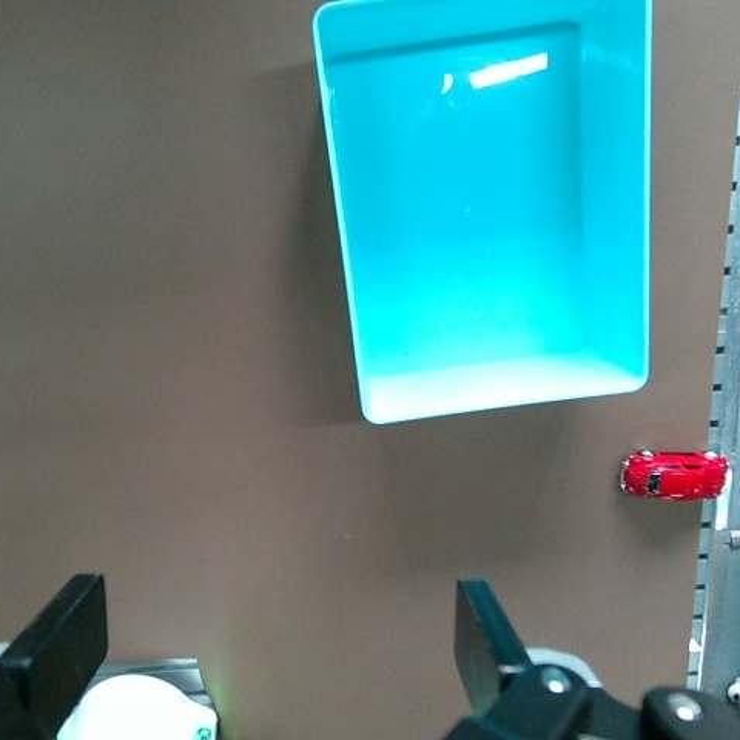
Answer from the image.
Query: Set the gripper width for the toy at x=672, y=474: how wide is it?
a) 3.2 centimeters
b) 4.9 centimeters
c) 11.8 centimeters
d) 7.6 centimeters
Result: b
